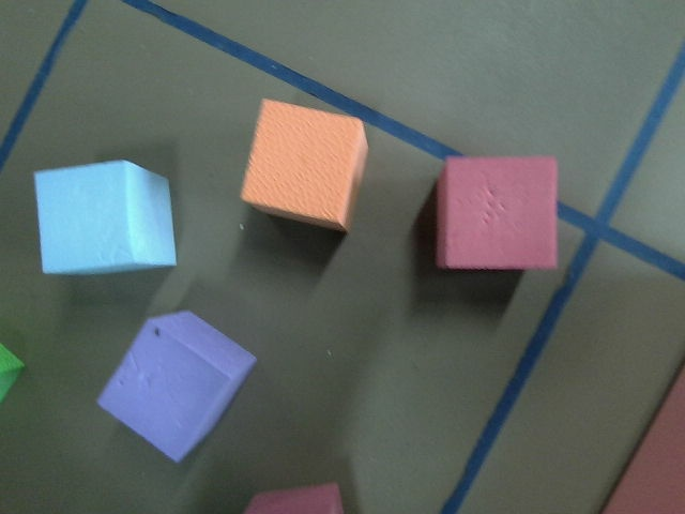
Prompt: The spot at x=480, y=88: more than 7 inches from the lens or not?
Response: Yes

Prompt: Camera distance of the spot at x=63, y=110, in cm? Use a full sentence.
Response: The spot at x=63, y=110 sits 36.3 centimetres from the camera.

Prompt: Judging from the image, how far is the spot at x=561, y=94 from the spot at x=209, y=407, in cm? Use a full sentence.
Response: The actual distance between the spot at x=561, y=94 and the spot at x=209, y=407 is close to 29.9 centimetres.

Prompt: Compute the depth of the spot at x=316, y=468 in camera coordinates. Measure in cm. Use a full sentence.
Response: The spot at x=316, y=468 sits 33.7 centimetres from the camera.

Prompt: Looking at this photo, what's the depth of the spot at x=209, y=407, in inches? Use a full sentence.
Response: From where the picture was taken, the spot at x=209, y=407 is about 11.3 inches away.

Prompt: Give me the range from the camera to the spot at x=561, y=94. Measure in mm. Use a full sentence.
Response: From the lens, the spot at x=561, y=94 is about 329 millimetres away.

